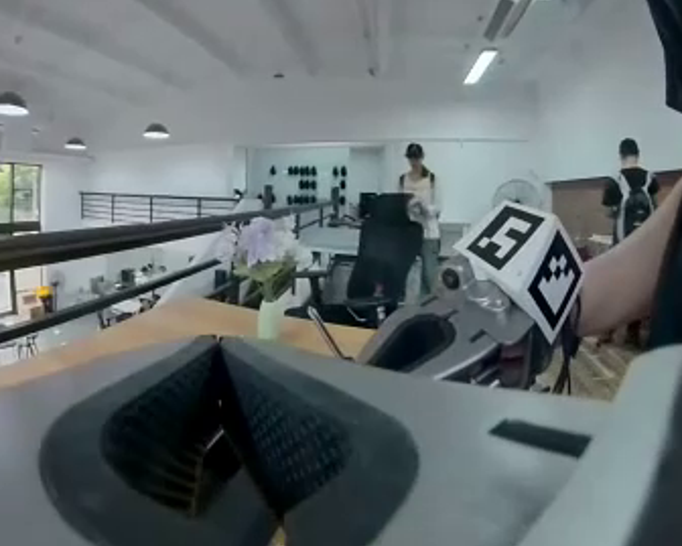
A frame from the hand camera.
How far away does the surface at 90,400 sit from the point where this was shot? Tell me briefly.
Answer:
Estimated at 6 cm.
From the camera, how far is the surface at 356,139? Tell me briefly.
Answer:
It's 533 cm away.
For this image, determine the depth of the surface at 370,346. Tell me briefly.
Answer:
Around 29 cm.
So is the surface at 254,17 further from the camera than 100 cm, would you say?
Answer:
Yes
camera to the surface at 72,51 distance pls
Tell me briefly.
Answer:
Roughly 254 cm from the viewpoint.
How far away does the surface at 358,9 sit from the point where this was shot? Tell me briefly.
Answer:
Close to 298 cm.
What distance separates the surface at 392,224 from the camera? Tell me briefly.
Answer:
The surface at 392,224 sits about 191 cm away.
